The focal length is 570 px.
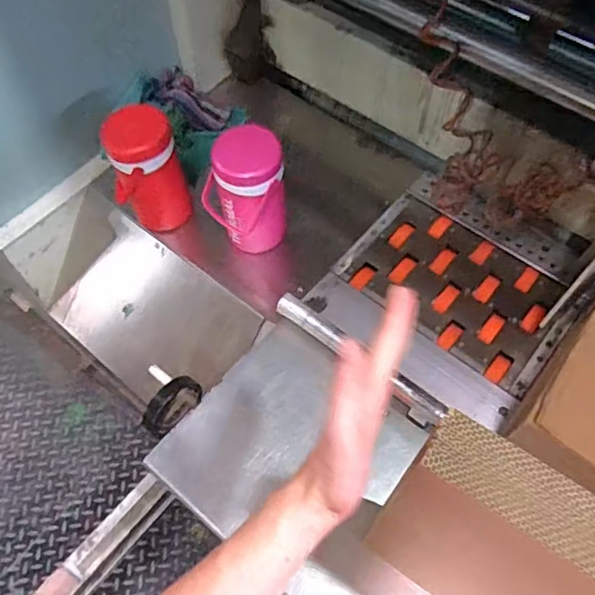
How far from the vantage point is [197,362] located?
3.719 ft

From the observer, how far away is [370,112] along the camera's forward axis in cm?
129.8

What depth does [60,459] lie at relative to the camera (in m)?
1.54

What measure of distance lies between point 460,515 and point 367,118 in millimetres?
893

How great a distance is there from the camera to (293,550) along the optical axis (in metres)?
0.39

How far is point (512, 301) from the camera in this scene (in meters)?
1.07

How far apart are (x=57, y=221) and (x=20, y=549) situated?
855 mm

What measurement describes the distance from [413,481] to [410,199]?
1.948 feet

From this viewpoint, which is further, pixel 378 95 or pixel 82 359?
pixel 82 359

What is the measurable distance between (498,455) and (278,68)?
1201 millimetres

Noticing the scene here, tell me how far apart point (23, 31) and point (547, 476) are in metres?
1.06

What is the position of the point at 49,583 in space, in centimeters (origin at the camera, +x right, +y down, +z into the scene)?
(-38.8, 44.7, 88.4)

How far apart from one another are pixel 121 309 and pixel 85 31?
22.18 inches

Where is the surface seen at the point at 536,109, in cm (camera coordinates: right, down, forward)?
(41.7, -32.8, 98.8)

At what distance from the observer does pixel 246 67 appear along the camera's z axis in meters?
1.38

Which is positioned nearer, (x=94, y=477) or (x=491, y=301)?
(x=491, y=301)

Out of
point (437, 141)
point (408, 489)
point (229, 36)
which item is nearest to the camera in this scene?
point (408, 489)

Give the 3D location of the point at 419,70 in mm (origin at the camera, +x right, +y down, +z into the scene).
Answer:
(234, -435, 1085)

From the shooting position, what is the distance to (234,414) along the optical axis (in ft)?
2.67

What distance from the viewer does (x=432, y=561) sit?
2.664 ft

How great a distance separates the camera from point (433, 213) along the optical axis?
3.843 feet

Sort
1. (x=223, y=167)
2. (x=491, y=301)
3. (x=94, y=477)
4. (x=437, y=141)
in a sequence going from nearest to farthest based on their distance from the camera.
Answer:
(x=223, y=167), (x=491, y=301), (x=437, y=141), (x=94, y=477)

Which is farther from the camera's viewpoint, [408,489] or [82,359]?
[82,359]
